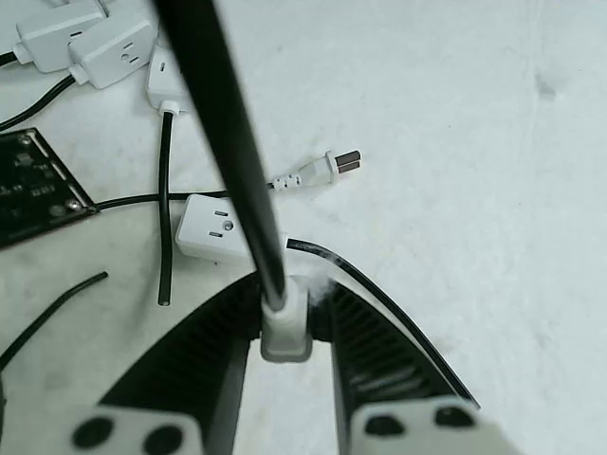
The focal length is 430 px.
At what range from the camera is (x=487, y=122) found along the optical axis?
281 millimetres

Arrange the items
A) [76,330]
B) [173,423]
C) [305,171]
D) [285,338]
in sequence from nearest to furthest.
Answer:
[173,423]
[285,338]
[76,330]
[305,171]

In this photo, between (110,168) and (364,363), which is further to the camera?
(110,168)

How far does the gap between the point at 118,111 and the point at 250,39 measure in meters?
0.100

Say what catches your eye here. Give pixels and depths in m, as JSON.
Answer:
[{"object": "white plug", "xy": [285, 332], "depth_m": 0.117}, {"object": "loose plug", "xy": [326, 169], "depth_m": 0.241}]

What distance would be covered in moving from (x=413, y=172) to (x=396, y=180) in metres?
0.013

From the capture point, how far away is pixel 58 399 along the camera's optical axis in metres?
0.197

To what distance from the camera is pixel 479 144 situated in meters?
0.274

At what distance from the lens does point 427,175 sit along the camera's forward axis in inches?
10.32

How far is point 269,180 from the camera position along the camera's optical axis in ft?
0.825

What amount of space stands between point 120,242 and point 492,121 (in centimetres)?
24.0

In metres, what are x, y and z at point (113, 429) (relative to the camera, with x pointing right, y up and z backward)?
(-0.034, -0.034, -0.073)

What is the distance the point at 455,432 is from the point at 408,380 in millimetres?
16

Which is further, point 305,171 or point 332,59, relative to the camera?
point 332,59

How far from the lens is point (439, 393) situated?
0.279 ft

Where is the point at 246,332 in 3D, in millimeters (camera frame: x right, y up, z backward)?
(-17, -27, -111)

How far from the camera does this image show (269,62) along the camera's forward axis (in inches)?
11.24

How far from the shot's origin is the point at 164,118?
256 mm
